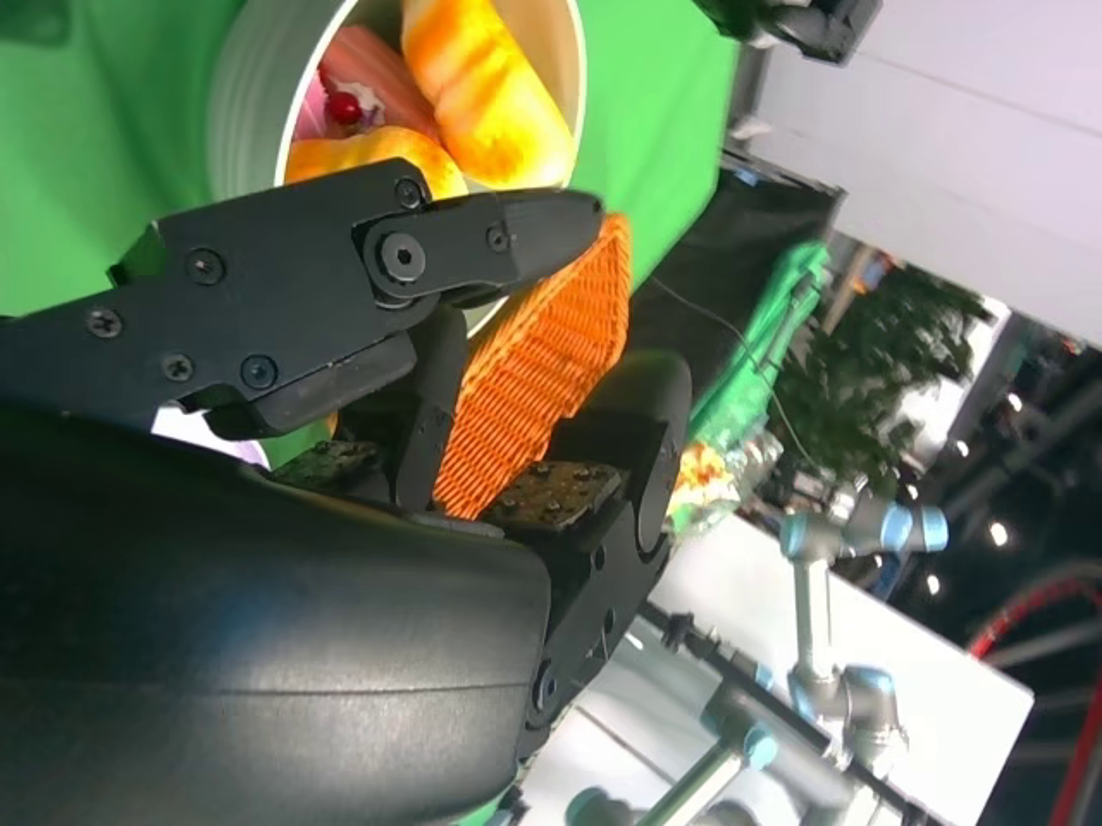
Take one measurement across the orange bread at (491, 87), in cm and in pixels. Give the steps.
Actual size ~ 4.2 cm
Edge pixels: (438, 121), (528, 64)
Apparent size = sqrt((528 - 438)**2 + (121 - 64)**2) = 107 px
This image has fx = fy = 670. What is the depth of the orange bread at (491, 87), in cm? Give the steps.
Distance from the camera = focal length * actual size / apparent size = 670 * 4.2 / 107 = 26.3 cm
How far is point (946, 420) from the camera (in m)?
4.545
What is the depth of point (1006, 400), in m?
4.913
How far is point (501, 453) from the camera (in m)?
0.584
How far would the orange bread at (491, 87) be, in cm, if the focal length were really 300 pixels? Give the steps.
Distance from the camera = focal length * actual size / apparent size = 300 * 4.2 / 107 = 11.8 cm
